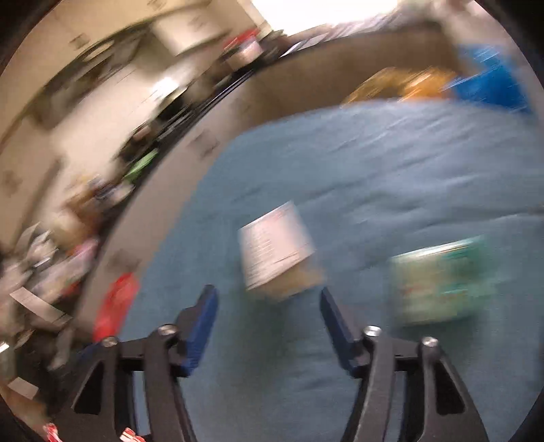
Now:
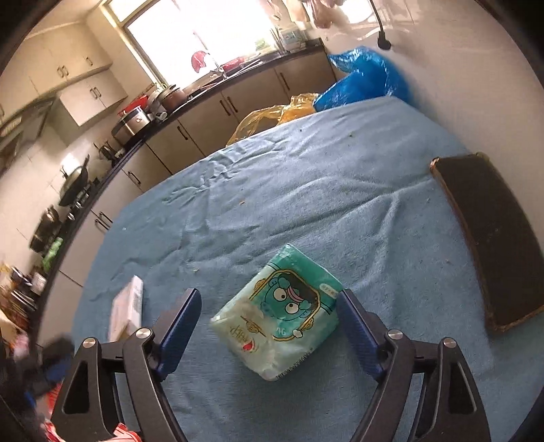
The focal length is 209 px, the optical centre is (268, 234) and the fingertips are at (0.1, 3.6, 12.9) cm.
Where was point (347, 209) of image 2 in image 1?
[503, 213]
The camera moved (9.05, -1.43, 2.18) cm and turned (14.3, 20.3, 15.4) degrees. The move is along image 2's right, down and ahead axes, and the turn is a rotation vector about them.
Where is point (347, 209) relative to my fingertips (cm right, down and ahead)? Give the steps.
Match in image 1: (503, 213)
Lens distortion: too large to triangulate
Estimated depth ≈ 16.6 cm
Right of the camera ≈ 6.7 cm
Down from the camera ≈ -2.1 cm
From the fingertips = (right, down, depth) − fingertips = (6.7, -2.1, 16.6) − (0.1, 3.6, 12.9) = (6.6, -5.7, 3.7) cm
Between the fingers? no
